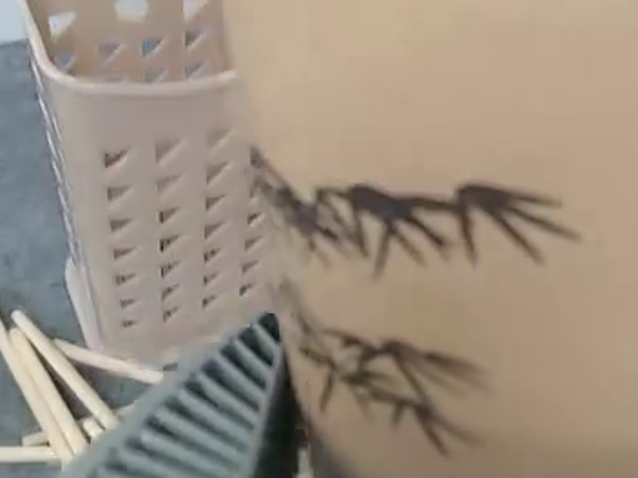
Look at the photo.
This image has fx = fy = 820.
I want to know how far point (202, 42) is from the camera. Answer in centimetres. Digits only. 31.4
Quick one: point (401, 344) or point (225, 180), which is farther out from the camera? point (225, 180)
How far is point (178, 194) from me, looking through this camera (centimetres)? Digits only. 27.0
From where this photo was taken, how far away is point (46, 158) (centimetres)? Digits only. 41.5
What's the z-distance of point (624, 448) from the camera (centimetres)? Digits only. 7.5
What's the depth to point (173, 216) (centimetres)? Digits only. 27.9
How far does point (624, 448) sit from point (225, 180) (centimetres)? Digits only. 21.2
